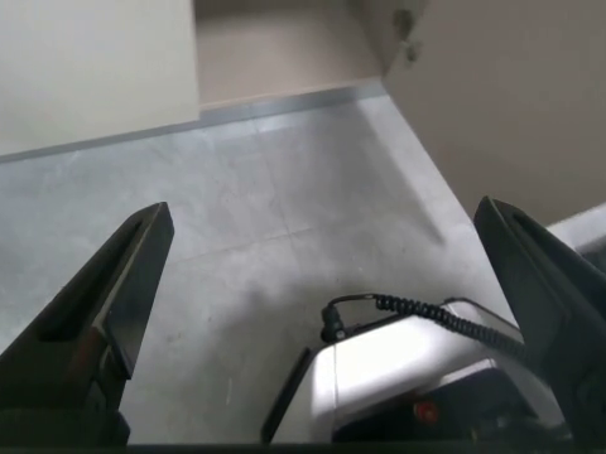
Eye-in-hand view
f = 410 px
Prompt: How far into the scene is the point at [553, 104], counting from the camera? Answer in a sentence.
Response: The depth is 21.3 in.

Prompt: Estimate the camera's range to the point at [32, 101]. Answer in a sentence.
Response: The camera is 21.7 in from the point at [32, 101].

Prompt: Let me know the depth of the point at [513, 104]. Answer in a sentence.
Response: I'd estimate 23.3 in.

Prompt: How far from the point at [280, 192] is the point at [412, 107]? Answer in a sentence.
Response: It's about 11.9 in.

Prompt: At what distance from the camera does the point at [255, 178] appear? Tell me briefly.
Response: 33.1 in, roughly.

